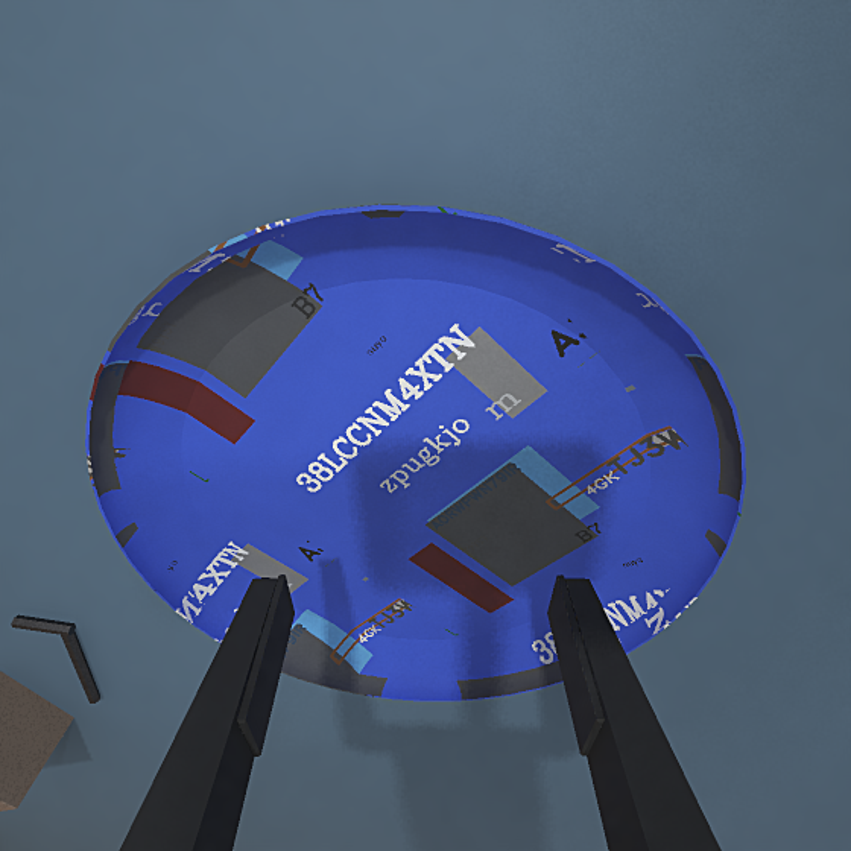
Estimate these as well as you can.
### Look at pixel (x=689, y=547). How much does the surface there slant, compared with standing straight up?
50°

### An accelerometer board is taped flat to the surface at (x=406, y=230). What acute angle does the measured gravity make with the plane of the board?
53°

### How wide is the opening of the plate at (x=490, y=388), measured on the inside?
20.4 centimetres

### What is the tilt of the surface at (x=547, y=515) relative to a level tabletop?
0°

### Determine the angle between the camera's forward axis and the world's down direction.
34°

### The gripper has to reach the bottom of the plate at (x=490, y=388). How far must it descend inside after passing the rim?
1.7 centimetres

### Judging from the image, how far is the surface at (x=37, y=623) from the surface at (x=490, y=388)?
24.5 centimetres

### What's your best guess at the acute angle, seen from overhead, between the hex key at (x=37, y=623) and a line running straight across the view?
80°

